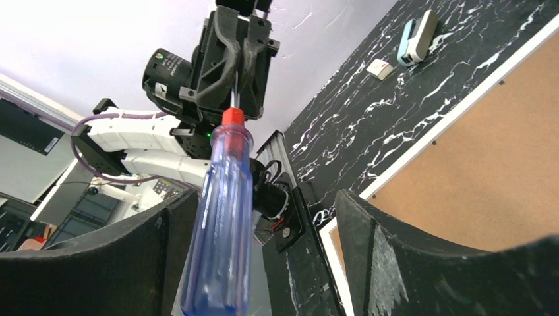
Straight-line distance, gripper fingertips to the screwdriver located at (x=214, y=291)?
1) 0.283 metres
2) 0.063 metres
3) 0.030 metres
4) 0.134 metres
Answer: 2
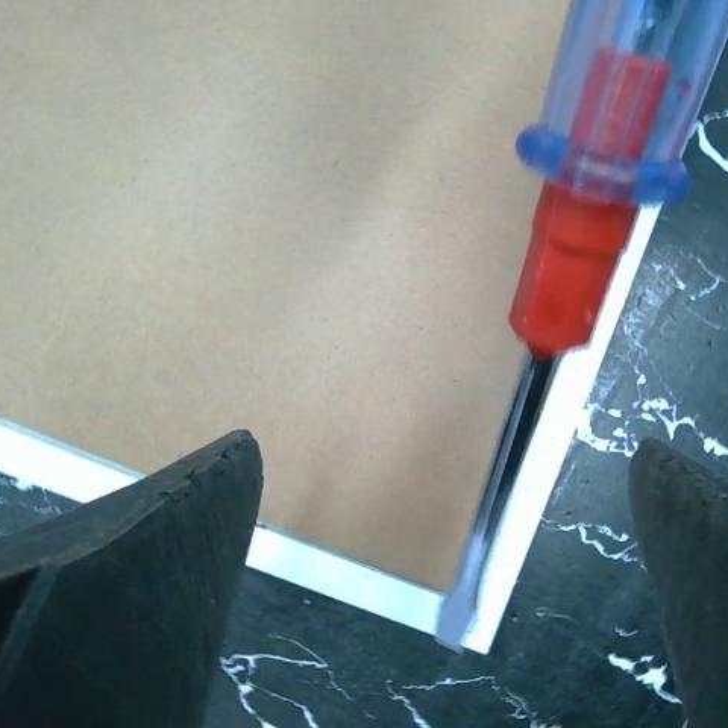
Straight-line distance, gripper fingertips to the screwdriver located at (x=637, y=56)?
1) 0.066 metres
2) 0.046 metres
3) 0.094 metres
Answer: 3
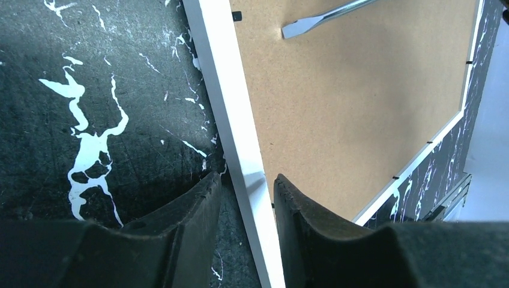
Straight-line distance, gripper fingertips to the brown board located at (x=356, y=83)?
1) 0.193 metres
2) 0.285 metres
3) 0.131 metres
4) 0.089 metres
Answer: 3
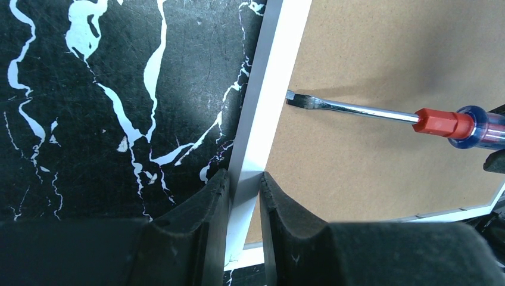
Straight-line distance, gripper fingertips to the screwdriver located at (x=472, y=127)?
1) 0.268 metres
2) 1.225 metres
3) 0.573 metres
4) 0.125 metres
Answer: 4
